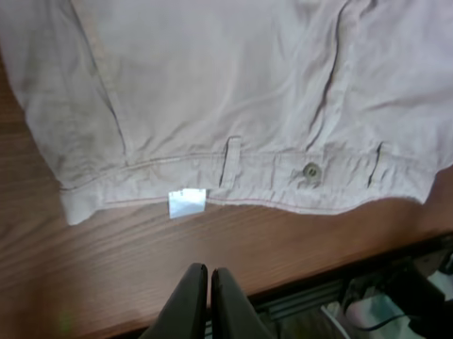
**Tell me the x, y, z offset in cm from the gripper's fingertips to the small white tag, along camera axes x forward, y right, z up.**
20.4, -2.4, 0.6

